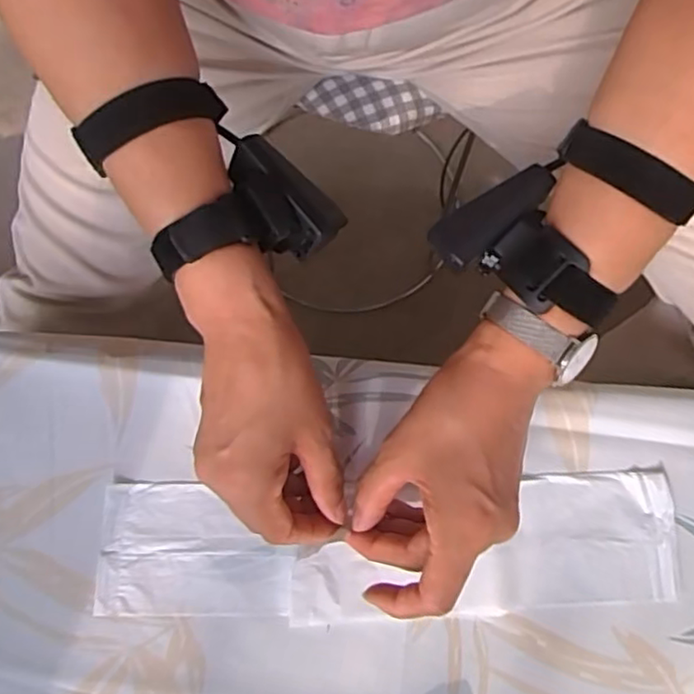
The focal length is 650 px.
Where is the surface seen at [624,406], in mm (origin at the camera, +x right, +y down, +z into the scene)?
(184, 40, 433)

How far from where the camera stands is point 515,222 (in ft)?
1.125

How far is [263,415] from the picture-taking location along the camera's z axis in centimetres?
32.8

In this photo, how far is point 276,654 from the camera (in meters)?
0.390

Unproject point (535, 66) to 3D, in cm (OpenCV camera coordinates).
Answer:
(12.7, -18.9, 43.8)

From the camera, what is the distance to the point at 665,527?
1.348 feet

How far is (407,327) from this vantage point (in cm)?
94.7

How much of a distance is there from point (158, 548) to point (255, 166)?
23.9 centimetres

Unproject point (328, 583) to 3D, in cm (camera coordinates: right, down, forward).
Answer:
(-1.1, 14.5, 39.9)

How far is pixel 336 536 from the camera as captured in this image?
0.378 metres

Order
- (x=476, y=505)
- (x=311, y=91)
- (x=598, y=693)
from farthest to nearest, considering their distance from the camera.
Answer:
(x=311, y=91), (x=598, y=693), (x=476, y=505)

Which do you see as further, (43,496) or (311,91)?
(311,91)

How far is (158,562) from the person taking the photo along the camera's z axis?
404 millimetres

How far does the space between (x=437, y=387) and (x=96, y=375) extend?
232 mm

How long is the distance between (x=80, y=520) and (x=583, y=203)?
0.344 metres

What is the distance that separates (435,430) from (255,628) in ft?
0.573

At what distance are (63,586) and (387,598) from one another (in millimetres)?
203

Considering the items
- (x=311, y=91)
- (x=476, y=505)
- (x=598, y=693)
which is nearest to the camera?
(x=476, y=505)

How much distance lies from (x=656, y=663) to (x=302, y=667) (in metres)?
0.214

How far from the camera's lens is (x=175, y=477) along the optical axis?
0.421 metres

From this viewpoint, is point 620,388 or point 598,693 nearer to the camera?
point 598,693

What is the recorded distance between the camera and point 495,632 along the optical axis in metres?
0.397

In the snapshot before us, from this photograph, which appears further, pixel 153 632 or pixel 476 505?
pixel 153 632
